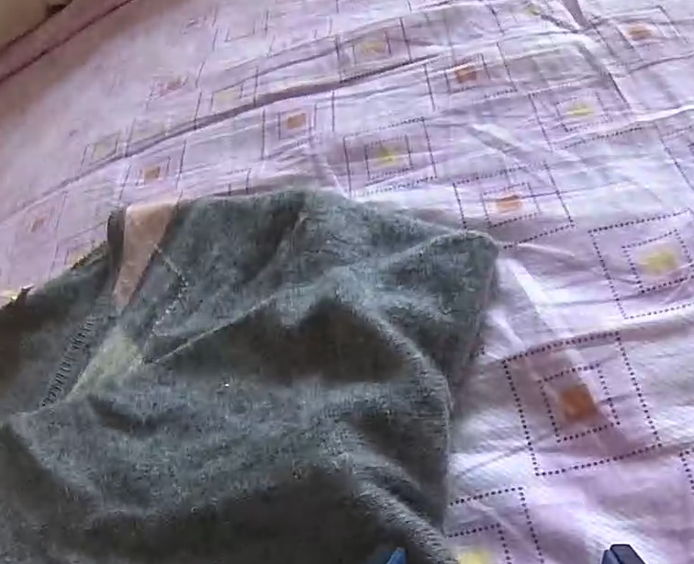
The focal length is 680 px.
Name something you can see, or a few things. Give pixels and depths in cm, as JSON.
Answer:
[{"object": "sweater", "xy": [176, 426], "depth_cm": 22.4}]

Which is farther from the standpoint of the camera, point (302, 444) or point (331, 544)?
point (302, 444)

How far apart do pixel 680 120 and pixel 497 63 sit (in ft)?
0.301

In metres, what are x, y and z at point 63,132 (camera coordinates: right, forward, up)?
(-0.200, 0.445, 0.108)

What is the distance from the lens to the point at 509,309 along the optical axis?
0.718 ft

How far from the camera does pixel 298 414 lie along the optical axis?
0.205 m

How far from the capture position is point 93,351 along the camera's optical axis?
278 mm

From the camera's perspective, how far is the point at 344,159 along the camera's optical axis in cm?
29.9

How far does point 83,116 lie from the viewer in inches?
17.59

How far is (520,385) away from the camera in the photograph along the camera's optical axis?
0.201 m

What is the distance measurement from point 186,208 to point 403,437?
0.541ft

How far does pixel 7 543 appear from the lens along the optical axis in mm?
227

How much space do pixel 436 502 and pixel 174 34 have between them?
410mm

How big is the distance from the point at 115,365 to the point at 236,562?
0.373 ft

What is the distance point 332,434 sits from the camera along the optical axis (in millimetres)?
194

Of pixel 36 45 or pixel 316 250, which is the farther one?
pixel 36 45

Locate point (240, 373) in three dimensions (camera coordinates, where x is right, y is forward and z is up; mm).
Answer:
(-36, 228, -29)
